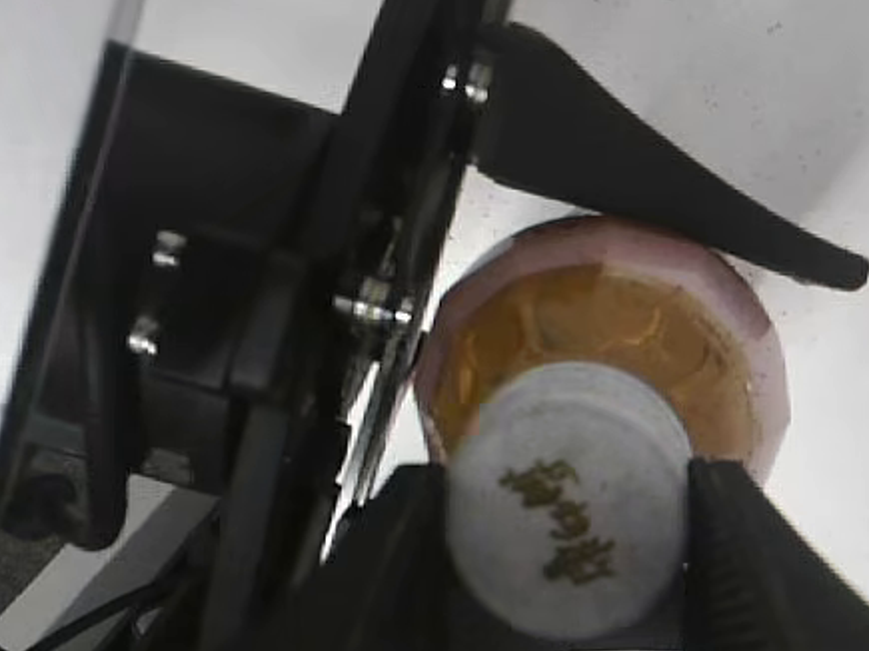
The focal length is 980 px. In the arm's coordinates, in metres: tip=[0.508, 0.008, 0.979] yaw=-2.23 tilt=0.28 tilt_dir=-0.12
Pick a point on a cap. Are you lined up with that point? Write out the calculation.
Cap: at (566, 522)
Where the gripper would land: (570, 540)
Offset right in the image ≈ 0.001 m
Offset up in the image ≈ 0.008 m
Image right, in the arm's axes = (cos(yaw), sin(yaw)) = (cos(-2.23), sin(-2.23)) = (-0.612, -0.790)
Image up, in the arm's axes = (-sin(yaw), cos(yaw)) = (0.790, -0.612)
Move = offset right × image right + offset up × image up = 0.001 × (-0.612, -0.790) + 0.008 × (0.790, -0.612) = (0.006, -0.006) m
Target = tip + move = (0.508, 0.008) + (0.006, -0.006) = (0.514, 0.002) m
Length of the move = √(0.006² + (-0.006)²) = 0.008 m
Lined up (within 0.02 m)? 0.008 < 0.02, so yes
